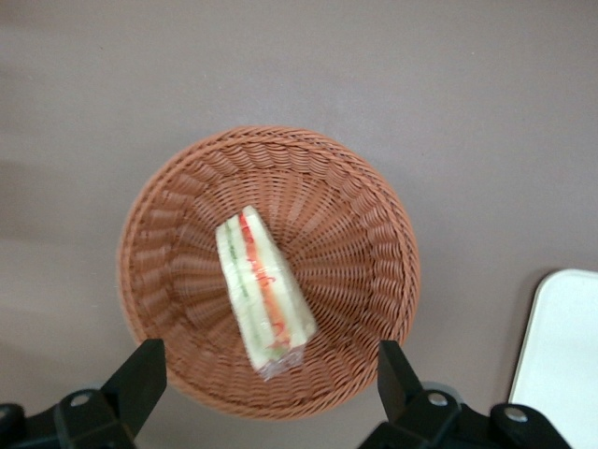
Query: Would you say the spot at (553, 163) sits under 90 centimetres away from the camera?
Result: yes
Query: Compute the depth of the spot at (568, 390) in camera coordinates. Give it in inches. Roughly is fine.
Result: Around 16 inches.
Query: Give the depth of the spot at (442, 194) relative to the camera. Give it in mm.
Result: It's about 391 millimetres away.
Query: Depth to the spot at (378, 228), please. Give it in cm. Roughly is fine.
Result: 36 centimetres or so.
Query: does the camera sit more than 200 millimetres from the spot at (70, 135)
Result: yes
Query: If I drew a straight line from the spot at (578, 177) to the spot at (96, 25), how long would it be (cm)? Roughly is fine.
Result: Around 53 centimetres, point to point.
